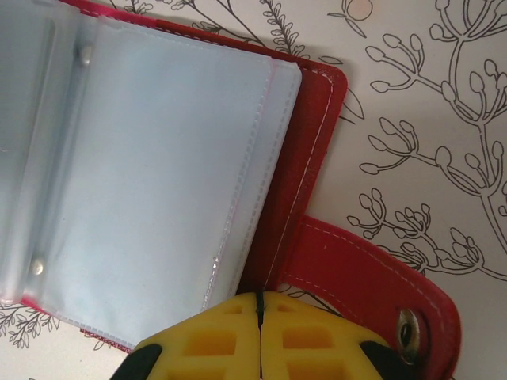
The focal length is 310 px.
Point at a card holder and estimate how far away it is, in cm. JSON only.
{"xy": [161, 144], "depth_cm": 8.6}
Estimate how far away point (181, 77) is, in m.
0.085
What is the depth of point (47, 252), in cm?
9.6
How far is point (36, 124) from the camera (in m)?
0.092
